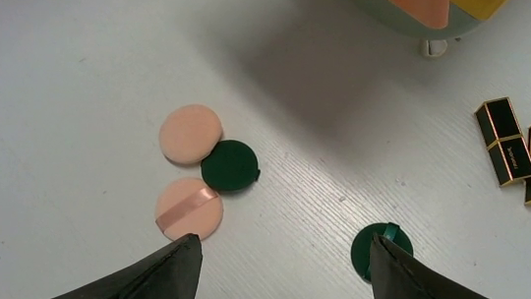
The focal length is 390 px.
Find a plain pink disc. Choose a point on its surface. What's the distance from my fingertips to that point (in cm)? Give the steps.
Where the fingertips would meet: at (284, 244), depth: about 14.9 cm
Plain pink disc: at (190, 132), depth: about 35.4 cm
Forward = object depth - fingertip depth = 35.4 - 14.9 = 20.5 cm
Right of the fingertips: about -9.6 cm
Down from the fingertips: about -8.0 cm
Straight-line distance = sqrt(forward^2 + right^2 + down^2) = sqrt(20.5^2 + (-9.6)^2 + (-8.0)^2) = 24.0 cm
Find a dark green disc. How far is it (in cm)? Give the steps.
Position in the image: (232, 166)
Edges: (202, 165), (258, 165)
Apparent size = 258 - 202 = 56 px
True size: about 5.1 cm
Distance = focal length * true size / apparent size = 390 * 5.1 / 56 = 35.5 cm
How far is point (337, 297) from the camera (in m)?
0.325
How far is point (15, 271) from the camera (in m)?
0.343
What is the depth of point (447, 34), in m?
0.309
